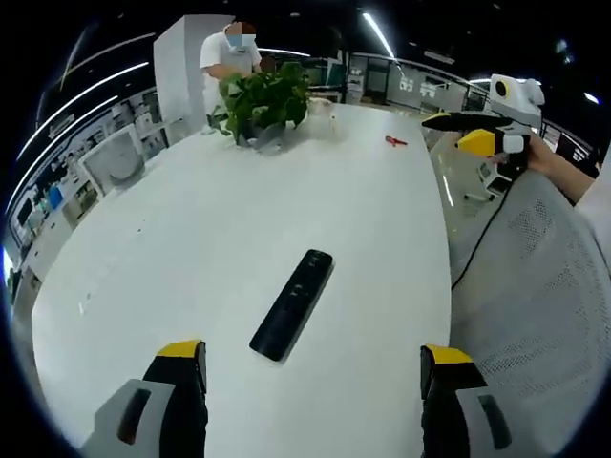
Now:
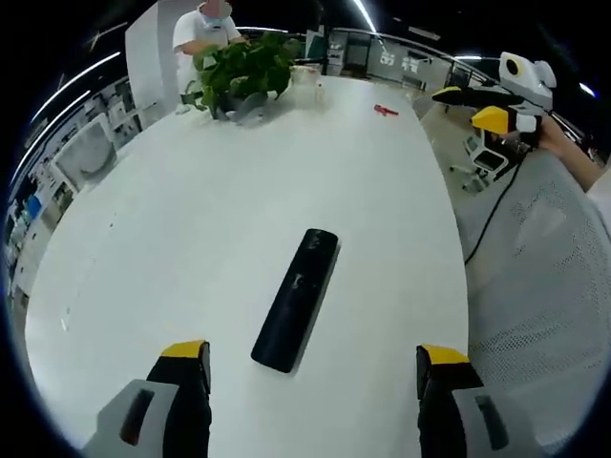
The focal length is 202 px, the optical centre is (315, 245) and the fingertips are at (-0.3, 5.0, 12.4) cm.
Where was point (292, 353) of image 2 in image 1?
[283, 346]
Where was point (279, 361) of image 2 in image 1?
[272, 351]
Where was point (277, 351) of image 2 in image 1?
[271, 343]
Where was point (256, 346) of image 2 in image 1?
[254, 338]
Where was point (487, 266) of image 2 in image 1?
[478, 291]
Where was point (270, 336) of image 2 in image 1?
[267, 331]
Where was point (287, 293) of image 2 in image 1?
[286, 299]
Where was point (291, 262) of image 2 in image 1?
[291, 275]
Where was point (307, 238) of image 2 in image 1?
[307, 257]
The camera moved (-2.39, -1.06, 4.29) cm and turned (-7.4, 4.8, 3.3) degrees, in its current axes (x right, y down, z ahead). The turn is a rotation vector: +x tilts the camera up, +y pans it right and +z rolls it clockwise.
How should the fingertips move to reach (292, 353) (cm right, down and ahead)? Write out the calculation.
Same point in image 1: (283, 346)
Lens distortion: noticeable, but triangulation still works here
Without the rotation = (283, 346) rotated by (7.4, -4.8, -3.3) degrees = (273, 318)
Shift in y = 318 - 353 = -35 px
Pixels from centre = 318 - 245 = 73 px
Depth = (focal length · move down - pixels from centre · move ahead) / shift = (202 · (-1.06) - 73 · 4.29) / (-35) = (-214.12 - 313.17) / (-35) = -527.29 / (-35) = 15.1 cm
Right of the camera ≈ -1.9 cm
Down from the camera ≈ 9.1 cm
From the fingertips = (right, down, depth) - fingertips = (-1.9, 9.1, 15.1) - (-0.3, 5.0, 12.4) = (-1.6, 4.1, 2.7) cm
Would closing now pinch that exact spot? no
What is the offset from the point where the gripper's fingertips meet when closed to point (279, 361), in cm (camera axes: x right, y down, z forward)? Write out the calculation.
Same point in image 1: (272, 351)
Lens distortion: noticeable, but triangulation still works here
Without the rotation = (272, 351) rotated by (7.4, -4.8, -3.3) degrees = (262, 324)
Shift in y = 324 - 361 = -37 px
Pixels from centre = 324 - 245 = 79 px
Depth = (focal length · move down - pixels from centre · move ahead) / shift = (202 · (-1.06) - 79 · 4.29) / (-37) = (-214.12 - 338.91) / (-37) = -553.03 / (-37) = 14.9 cm
Right of the camera ≈ -3.1 cm
Down from the camera ≈ 9.8 cm
From the fingertips = (right, down, depth) - fingertips = (-3.1, 9.8, 14.9) - (-0.3, 5.0, 12.4) = (-2.8, 4.8, 2.5) cm
Would closing now pinch that exact spot? no
